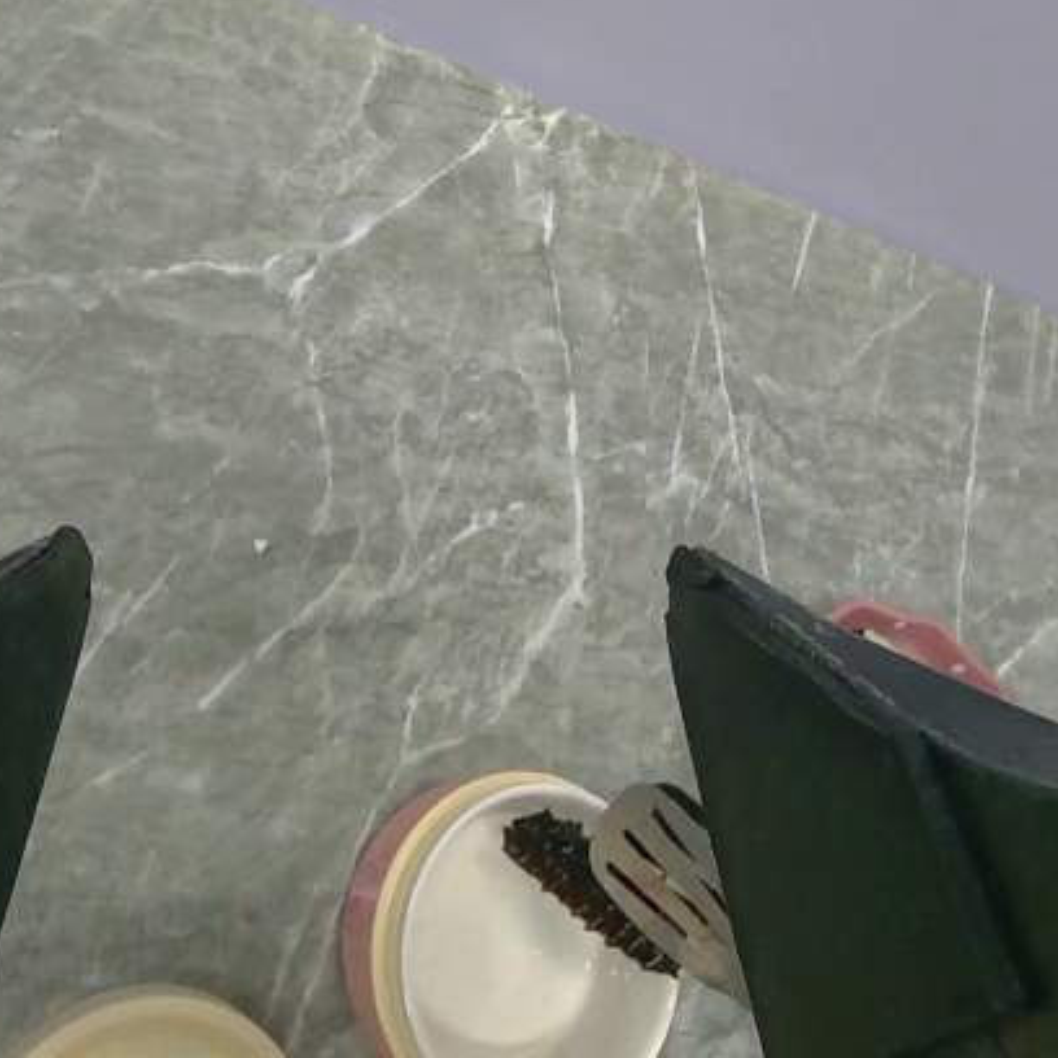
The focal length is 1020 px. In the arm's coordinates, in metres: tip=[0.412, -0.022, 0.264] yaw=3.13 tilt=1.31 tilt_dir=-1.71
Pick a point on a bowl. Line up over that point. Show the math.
Bowl: at (465, 965)
Going straight down, the gripper lands at: (104, 735)
Gap right in the image ~ 0.135 m
Gap up in the image ~ -0.075 m
Image right, in the arm's axes = (cos(yaw), sin(yaw)) = (cos(3.13), sin(3.13)) = (-1.000, 0.012)
Image up, in the arm's axes = (-sin(yaw), cos(yaw)) = (-0.012, -1.000)
Move = gap right * image right + gap up * image up = 0.135 * (-1.000, 0.012) + (-0.075) * (-0.012, -1.000) = (-0.134, 0.077) m
Target = tip + move = (0.412, -0.022) + (-0.134, 0.077) = (0.278, 0.055) m
Length of the move = sqrt((-0.134)**2 + 0.077**2) = 0.155 m
Lined up to begin with (within 0.02 m)? 0.155 >= 0.02, so no
